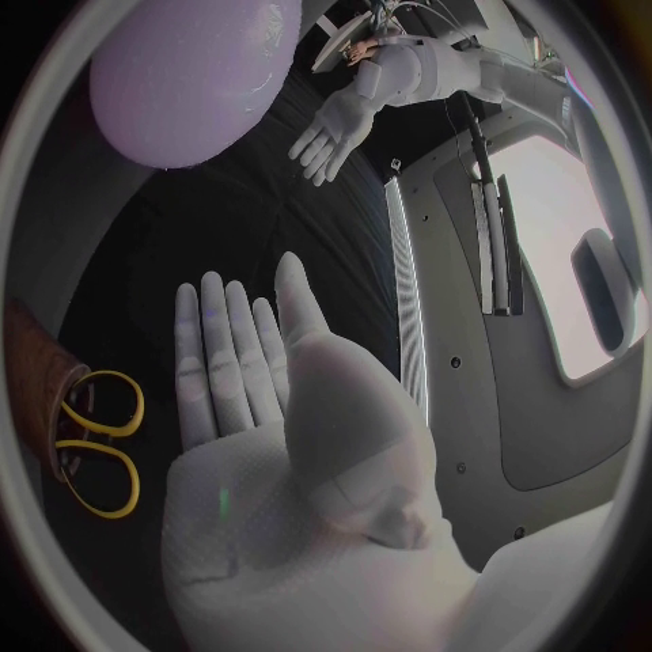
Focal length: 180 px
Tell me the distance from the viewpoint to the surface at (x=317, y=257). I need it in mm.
It's about 955 mm away.
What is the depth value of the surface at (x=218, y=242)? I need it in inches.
That's 22.3 in.
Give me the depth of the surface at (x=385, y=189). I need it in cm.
About 239.2 cm.
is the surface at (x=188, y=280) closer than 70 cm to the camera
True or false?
True.
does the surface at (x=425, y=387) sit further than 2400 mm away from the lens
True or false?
False.
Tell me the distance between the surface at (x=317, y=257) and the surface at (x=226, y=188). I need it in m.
Approximately 0.529 m.
